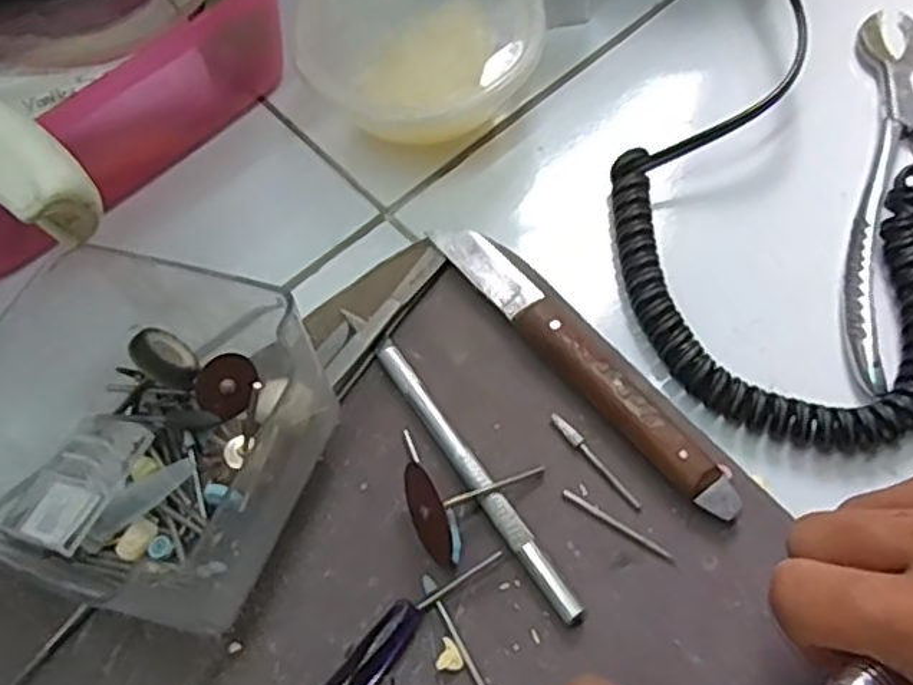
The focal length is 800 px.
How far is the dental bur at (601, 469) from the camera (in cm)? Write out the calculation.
Edge pixels: (550, 415), (642, 509)
Physical span across the view ≈ 4.6 cm
Apparent span = √((642 - 550)² + (509 - 415)²) = 132 px
Distance = focal length · physical span / apparent span = 800 · 4.6 / 132 = 27.9 cm
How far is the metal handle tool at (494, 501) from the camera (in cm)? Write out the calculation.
Edge pixels: (382, 346), (580, 624)
Physical span across the view ≈ 11.9 cm
Apparent span = √((580 - 382)² + (624 - 346)²) = 341 px
Distance = focal length · physical span / apparent span = 800 · 11.9 / 341 = 27.9 cm
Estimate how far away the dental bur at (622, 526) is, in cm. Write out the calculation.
Edge pixels: (562, 491), (673, 561)
Physical span across the view ≈ 4.4 cm
Apparent span = √((673 - 562)² + (561 - 491)²) = 131 px
Distance = focal length · physical span / apparent span = 800 · 4.4 / 131 = 26.9 cm
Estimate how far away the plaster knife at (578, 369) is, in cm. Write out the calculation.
Edge pixels: (457, 233), (739, 517)
Physical span across the view ≈ 14.7 cm
Apparent span = √((739 - 457)² + (517 - 233)²) = 400 px
Distance = focal length · physical span / apparent span = 800 · 14.7 / 400 = 29.4 cm
